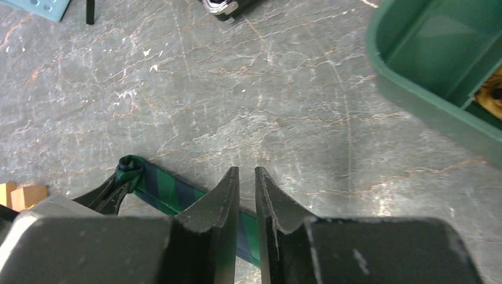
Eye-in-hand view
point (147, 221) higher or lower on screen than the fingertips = Lower.
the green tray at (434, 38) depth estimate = 0.196 m.
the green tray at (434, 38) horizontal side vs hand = Right.
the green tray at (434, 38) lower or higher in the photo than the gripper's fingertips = Higher.
